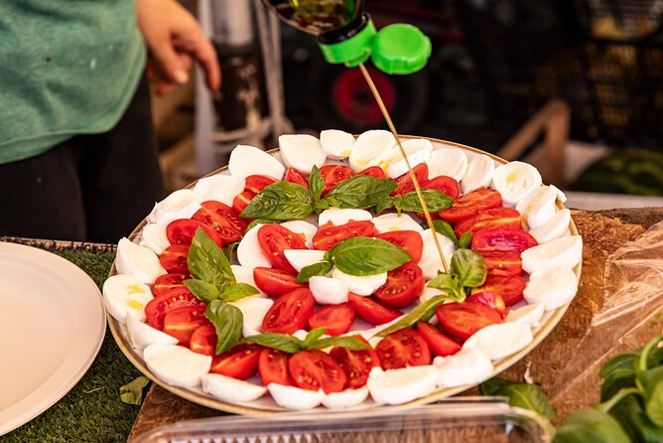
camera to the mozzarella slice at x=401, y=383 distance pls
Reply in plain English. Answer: Maybe 92.2 cm.
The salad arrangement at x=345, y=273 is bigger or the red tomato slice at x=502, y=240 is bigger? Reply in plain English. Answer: The salad arrangement, at its longest.
